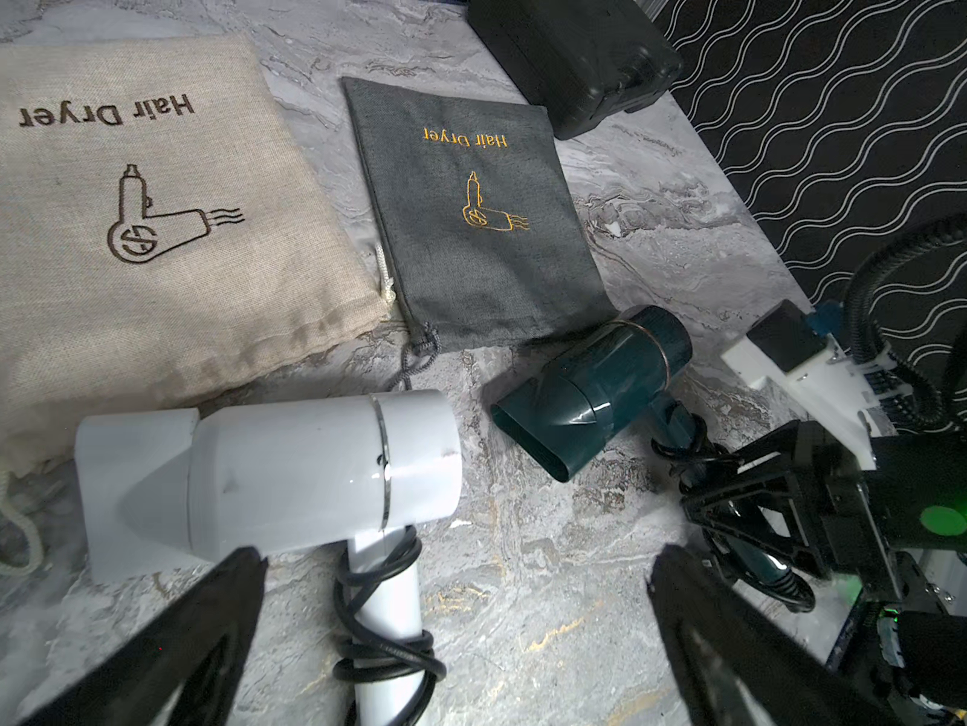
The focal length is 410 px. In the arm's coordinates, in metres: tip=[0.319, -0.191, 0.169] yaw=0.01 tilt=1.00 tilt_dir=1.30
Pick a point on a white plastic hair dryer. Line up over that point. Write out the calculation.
White plastic hair dryer: at (293, 471)
Spot straight below the gripper: (366, 570)
Offset right in the picture ~ -0.039 m
Offset up in the picture ~ 0.035 m
Picture right, in the arm's axes = (cos(yaw), sin(yaw)) = (cos(0.01), sin(0.01)) = (1.000, 0.010)
Picture up, in the arm's axes = (-sin(yaw), cos(yaw)) = (-0.010, 1.000)
Move = offset right * picture right + offset up * picture up = -0.039 * (1.000, 0.010) + 0.035 * (-0.010, 1.000) = (-0.039, 0.035) m
Target = tip + move = (0.319, -0.191) + (-0.039, 0.035) = (0.280, -0.156) m
Length of the move = sqrt((-0.039)**2 + 0.035**2) = 0.052 m
Already lined up (within 0.02 m)? 0.052 >= 0.02, so no
